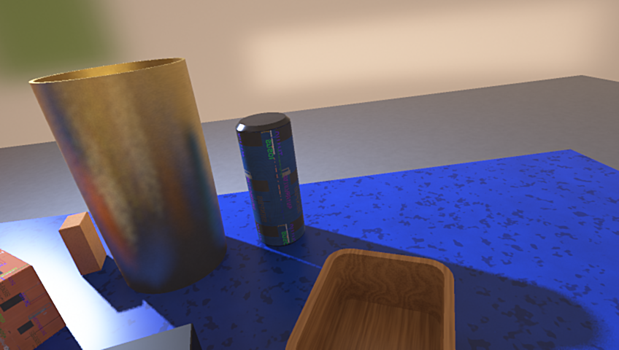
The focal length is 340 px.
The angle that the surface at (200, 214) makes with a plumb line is 2°.
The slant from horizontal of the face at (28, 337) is 90°.
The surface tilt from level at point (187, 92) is 90°.
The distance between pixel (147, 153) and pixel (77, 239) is 15.4 centimetres.
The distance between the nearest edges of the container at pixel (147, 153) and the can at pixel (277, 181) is 3.0 centimetres.
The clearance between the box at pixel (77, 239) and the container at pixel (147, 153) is 2.5 centimetres.
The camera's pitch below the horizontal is 25°.
